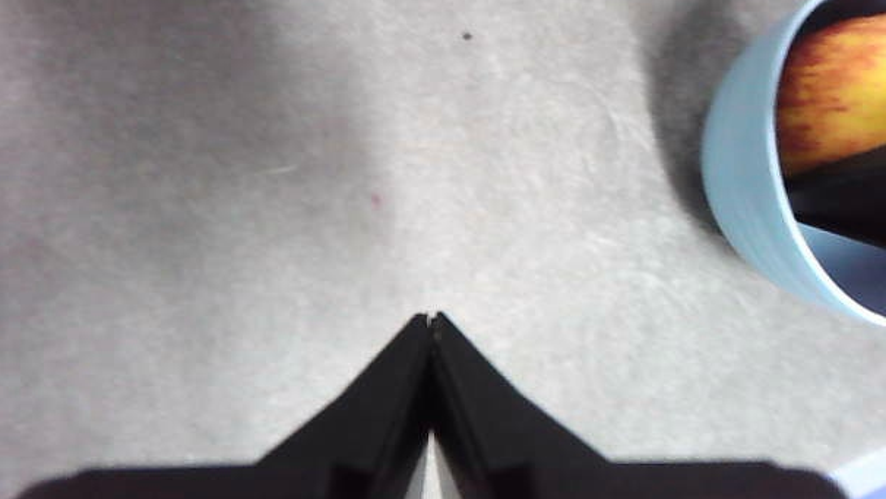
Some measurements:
The distance from the fingertips to the bowl located at (x=739, y=170) is 136 mm.
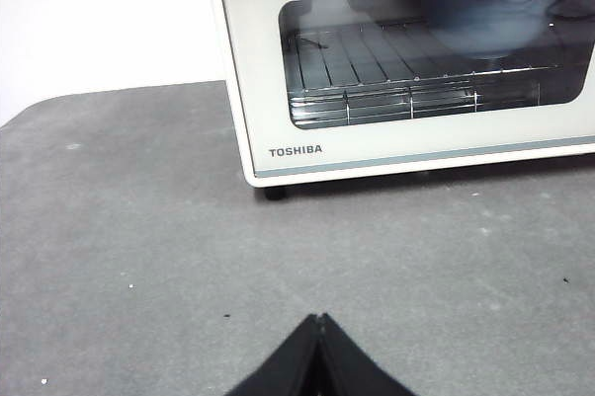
The distance from the fingertips to the deep matte blue bowl located at (x=483, y=25) is 273 mm.
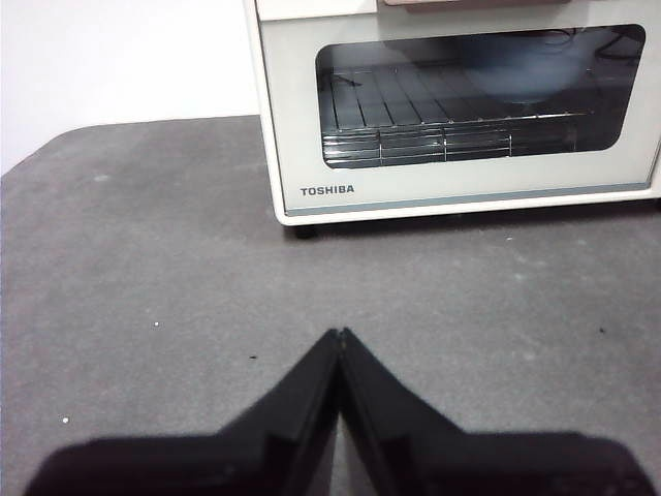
The distance from the fingertips to the blue bowl located at (x=527, y=72) is 276 mm.
